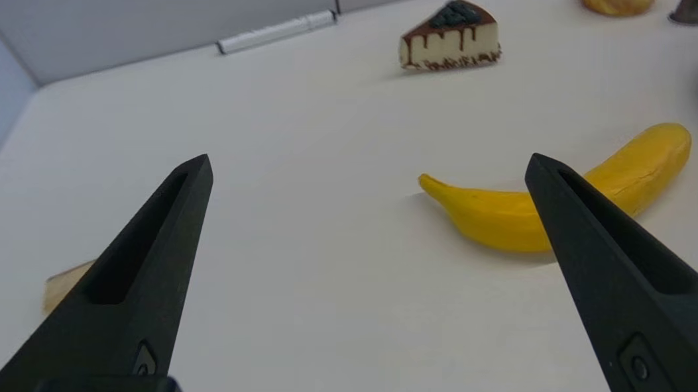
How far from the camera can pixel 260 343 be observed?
0.854 ft

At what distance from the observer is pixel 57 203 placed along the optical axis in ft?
1.231

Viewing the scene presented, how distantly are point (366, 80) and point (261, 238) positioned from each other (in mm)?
212

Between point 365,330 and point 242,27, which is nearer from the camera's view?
point 365,330

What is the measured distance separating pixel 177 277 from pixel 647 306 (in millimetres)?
91

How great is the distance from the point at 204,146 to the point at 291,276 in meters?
0.180

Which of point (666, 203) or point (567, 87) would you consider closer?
point (666, 203)

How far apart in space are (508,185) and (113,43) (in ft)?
1.621

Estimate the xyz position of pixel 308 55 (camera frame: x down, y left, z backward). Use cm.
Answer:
(-16.4, 4.7, -49.2)

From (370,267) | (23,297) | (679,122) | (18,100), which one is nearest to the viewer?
(370,267)

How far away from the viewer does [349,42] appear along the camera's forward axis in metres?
0.499

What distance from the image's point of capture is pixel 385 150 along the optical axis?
363mm

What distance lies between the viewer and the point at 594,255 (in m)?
0.090

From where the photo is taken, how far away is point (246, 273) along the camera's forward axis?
11.70 inches

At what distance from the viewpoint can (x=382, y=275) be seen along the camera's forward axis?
281mm

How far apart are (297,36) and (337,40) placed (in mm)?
57

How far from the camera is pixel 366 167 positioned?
35.2 centimetres

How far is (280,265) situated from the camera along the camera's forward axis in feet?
0.976

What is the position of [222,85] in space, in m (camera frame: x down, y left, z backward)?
(-0.125, 0.142, -0.474)

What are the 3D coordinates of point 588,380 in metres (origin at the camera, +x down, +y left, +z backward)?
(0.095, -0.123, -0.222)

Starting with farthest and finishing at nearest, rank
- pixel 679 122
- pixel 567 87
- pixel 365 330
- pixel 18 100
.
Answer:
pixel 18 100 → pixel 567 87 → pixel 679 122 → pixel 365 330

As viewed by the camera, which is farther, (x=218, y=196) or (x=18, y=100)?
(x=18, y=100)

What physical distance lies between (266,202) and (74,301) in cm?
26.8
